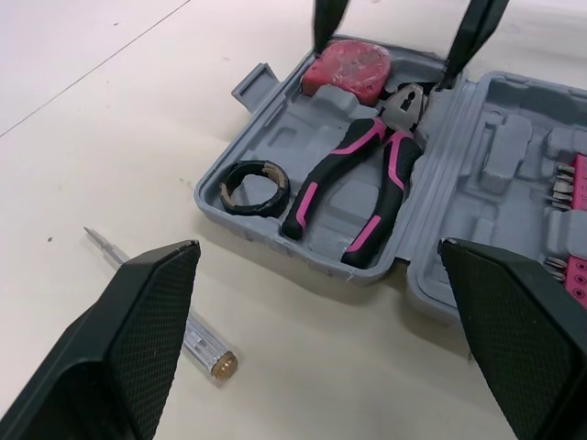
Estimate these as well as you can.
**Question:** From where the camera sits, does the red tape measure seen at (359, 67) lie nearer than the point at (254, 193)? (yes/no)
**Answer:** No.

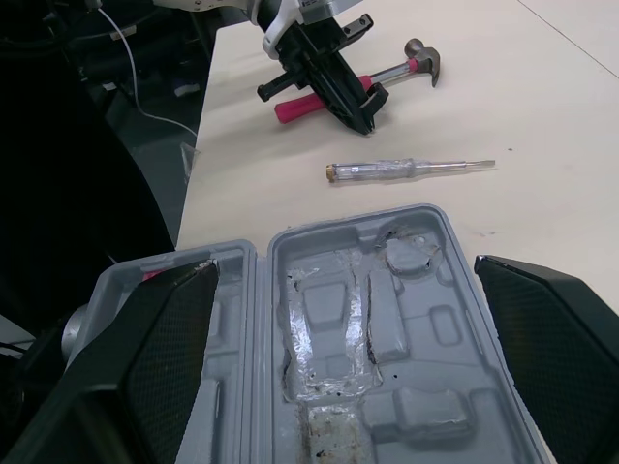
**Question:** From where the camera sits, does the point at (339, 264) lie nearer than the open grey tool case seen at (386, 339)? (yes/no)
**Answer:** No.

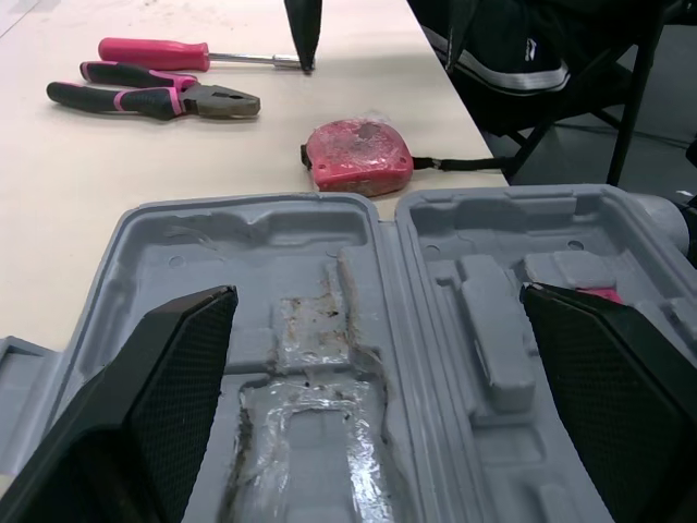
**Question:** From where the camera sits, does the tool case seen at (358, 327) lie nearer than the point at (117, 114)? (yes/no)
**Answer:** Yes.

